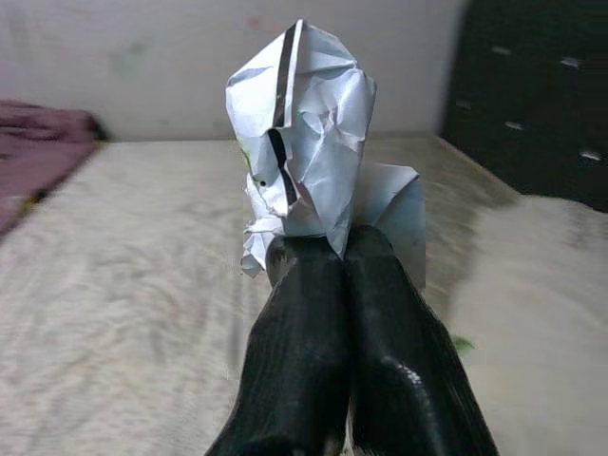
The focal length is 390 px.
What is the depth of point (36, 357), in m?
0.580
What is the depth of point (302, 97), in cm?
8.4
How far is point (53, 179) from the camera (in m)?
1.036
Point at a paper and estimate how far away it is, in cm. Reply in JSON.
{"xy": [300, 100], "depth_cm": 8.4}
